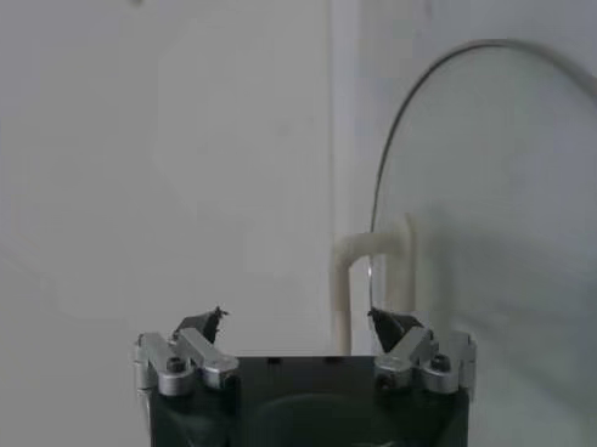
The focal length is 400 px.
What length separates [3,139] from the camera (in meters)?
0.502

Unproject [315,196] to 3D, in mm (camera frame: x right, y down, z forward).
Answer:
(23, -39, 575)

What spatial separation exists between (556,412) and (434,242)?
0.408ft

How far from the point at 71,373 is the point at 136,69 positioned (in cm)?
43.1

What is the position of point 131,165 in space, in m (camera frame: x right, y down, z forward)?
(-0.227, -0.078, 0.531)

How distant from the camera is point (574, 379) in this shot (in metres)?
0.159

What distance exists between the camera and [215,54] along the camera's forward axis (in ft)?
1.750

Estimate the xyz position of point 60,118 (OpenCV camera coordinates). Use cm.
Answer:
(-31.6, -13.9, 51.0)

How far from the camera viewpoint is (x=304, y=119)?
1.840ft

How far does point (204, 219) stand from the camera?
0.553 meters

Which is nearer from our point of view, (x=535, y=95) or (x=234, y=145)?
(x=535, y=95)

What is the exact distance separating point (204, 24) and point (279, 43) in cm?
10.2

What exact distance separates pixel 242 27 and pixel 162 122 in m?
0.167

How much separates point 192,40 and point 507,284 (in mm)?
492

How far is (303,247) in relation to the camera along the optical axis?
0.580 metres

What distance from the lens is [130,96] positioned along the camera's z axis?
0.522 meters

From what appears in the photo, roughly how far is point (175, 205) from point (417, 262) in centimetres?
35.9

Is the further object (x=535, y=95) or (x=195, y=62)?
(x=195, y=62)

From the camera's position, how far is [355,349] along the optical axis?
0.473 meters

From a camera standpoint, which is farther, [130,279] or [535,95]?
[130,279]

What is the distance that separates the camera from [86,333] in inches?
21.33
